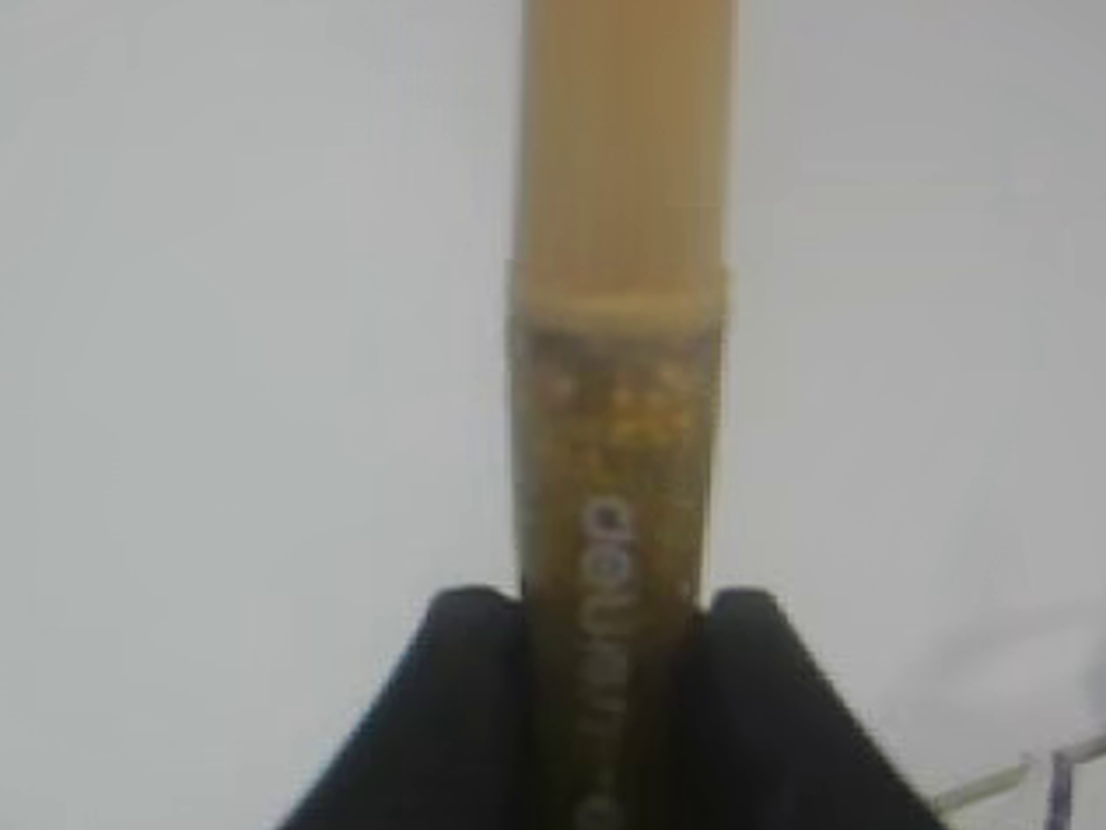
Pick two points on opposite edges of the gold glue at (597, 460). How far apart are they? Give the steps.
Real size: about 1.2 cm
Opposite edges: (513, 458), (713, 465)
Size in pixels = sqrt((713 - 513)^2 + (465 - 458)^2) = 200 px
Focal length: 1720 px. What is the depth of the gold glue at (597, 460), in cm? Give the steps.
Depth = focal length * real size / size in pixels = 1720 * 1.2 / 200 = 10.3 cm
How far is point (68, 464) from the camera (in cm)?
41.1
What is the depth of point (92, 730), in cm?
33.9
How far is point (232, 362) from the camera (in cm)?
45.1
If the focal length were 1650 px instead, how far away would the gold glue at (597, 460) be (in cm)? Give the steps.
Depth = focal length * real size / size in pixels = 1650 * 1.2 / 200 = 9.9 cm
